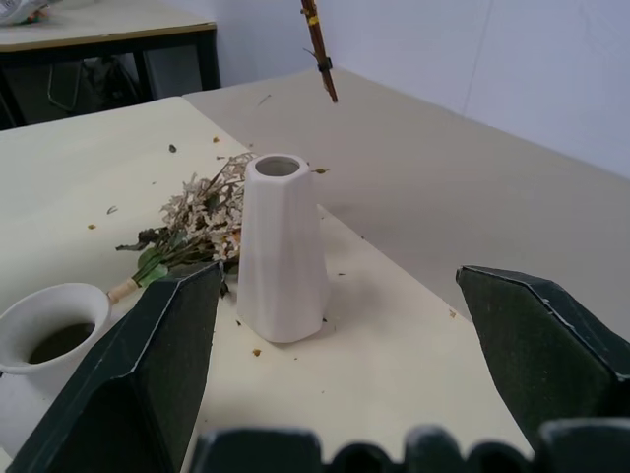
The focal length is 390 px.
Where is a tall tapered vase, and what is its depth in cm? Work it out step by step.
Location: (283, 280)
Endpoints: (281, 342), (290, 156)
Apparent size = √((290 − 281)² + (342 − 156)²) = 186 px
Physical size ≈ 14.4 cm
Depth = focal length × physical size ÷ apparent size = 390 × 14.4 ÷ 186 = 30.2 cm
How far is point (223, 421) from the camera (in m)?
0.266
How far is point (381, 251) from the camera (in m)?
0.413
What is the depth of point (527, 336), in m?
0.075
